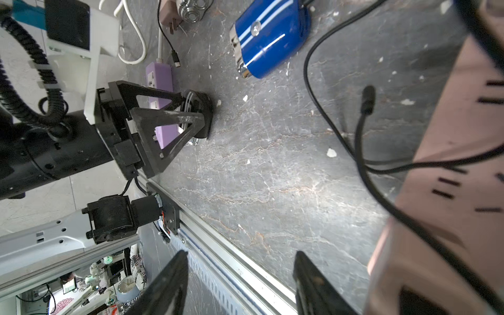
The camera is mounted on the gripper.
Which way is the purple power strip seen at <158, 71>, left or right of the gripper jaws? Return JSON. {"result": "left"}
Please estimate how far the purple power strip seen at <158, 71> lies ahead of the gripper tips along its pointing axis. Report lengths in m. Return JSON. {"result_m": 0.290}
